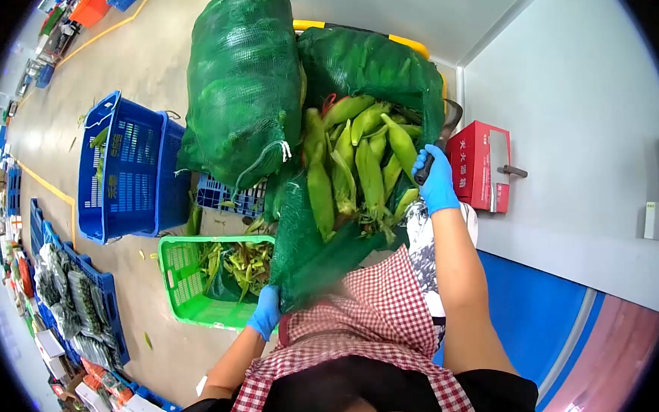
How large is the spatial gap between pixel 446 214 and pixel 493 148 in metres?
0.631

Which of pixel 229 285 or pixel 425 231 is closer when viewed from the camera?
pixel 425 231

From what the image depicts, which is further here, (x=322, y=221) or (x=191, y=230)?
(x=191, y=230)

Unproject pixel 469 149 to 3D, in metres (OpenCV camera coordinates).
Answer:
(0.578, -0.231, 0.806)

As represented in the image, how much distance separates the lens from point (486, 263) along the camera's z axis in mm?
704

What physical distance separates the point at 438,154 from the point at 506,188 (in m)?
0.595

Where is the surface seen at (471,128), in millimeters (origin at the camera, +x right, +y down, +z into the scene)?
(589, -324, 793)

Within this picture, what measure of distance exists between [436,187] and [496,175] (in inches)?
23.21

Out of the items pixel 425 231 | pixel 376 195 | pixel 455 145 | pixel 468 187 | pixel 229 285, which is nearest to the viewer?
pixel 425 231

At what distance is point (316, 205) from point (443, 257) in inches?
16.93

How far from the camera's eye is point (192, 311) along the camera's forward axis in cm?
101.8

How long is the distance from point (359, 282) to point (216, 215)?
1.108 meters

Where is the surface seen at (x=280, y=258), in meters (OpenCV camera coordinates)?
(-0.114, 0.122, 0.525)

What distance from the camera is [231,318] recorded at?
1067 millimetres

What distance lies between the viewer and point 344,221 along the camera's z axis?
2.426ft

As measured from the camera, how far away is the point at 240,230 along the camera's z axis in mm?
1260

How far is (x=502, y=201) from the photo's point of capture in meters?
0.727

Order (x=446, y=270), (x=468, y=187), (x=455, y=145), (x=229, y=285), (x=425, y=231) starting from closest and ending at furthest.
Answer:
(x=446, y=270)
(x=425, y=231)
(x=468, y=187)
(x=455, y=145)
(x=229, y=285)

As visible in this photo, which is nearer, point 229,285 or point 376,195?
point 376,195

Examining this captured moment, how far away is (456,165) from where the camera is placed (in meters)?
0.923

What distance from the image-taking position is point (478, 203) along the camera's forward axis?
0.746 m

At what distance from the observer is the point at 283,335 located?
490 millimetres

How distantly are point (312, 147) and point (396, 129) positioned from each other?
1.001 feet
